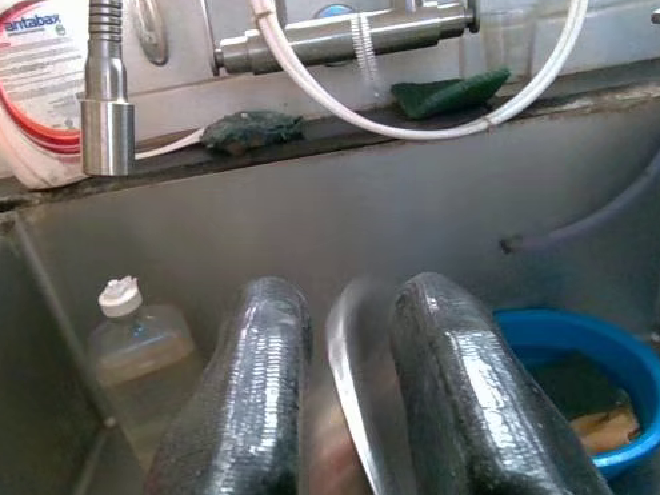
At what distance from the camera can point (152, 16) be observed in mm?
406

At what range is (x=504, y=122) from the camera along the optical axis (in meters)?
0.387

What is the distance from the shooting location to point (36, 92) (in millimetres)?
372

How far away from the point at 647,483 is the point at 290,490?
0.388 meters

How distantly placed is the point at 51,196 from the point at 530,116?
35.7cm

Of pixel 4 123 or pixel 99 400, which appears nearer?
pixel 4 123

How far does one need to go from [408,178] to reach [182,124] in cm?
19.0

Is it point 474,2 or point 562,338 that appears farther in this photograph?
point 562,338

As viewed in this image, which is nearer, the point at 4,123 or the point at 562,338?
the point at 4,123

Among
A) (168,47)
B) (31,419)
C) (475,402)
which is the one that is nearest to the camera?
(475,402)

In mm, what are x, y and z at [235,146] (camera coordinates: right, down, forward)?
(-70, -74, 391)

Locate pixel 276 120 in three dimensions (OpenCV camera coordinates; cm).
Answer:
(-4.0, -9.3, 39.7)

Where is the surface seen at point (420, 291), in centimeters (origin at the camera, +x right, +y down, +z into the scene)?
(1.5, 0.8, 9.0)

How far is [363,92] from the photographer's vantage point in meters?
0.413

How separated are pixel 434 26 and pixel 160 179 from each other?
8.72 inches

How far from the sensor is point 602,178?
40.9 centimetres

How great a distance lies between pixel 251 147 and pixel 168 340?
0.512 feet

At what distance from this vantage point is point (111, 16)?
0.233 meters

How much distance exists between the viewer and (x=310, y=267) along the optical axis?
0.424 m

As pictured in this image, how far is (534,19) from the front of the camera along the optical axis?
0.404 metres

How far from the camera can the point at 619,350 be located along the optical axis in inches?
15.83

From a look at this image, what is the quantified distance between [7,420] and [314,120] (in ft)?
0.992

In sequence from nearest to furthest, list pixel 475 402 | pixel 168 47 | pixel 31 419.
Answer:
pixel 475 402
pixel 31 419
pixel 168 47
